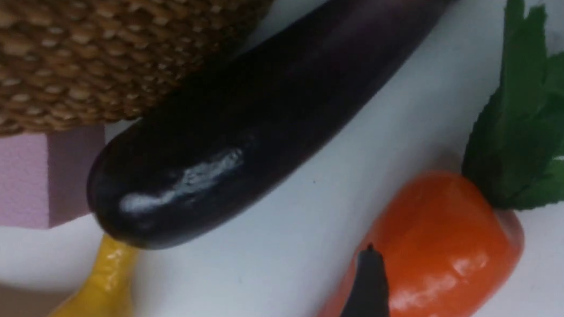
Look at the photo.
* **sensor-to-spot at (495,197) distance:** 0.14 metres.
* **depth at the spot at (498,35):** 0.17 metres.
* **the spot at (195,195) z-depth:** 0.16 metres.
